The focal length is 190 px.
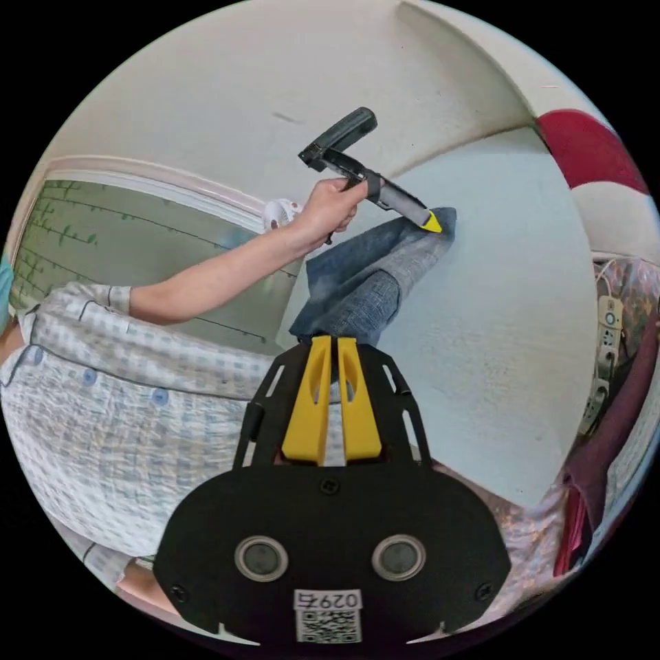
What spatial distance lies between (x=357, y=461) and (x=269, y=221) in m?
0.81

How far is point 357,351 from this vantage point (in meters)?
0.10

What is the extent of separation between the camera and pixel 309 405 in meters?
0.07

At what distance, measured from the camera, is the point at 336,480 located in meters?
0.04

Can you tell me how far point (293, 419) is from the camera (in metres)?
0.07

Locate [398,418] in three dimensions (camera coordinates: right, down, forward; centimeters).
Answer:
(2.6, 3.2, 6.8)

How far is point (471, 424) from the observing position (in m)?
0.20

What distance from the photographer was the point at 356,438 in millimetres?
62

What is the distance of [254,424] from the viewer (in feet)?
0.23

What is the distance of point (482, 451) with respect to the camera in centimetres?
17.9

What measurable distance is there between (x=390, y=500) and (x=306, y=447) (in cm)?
3.3

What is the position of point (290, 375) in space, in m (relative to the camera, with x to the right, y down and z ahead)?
(-0.019, 0.019, 0.089)

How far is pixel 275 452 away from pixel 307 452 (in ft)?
0.04

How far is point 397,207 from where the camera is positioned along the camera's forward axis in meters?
0.22

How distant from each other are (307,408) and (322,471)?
1.11 inches

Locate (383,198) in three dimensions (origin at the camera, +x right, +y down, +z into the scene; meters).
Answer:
(0.068, -0.175, 0.207)
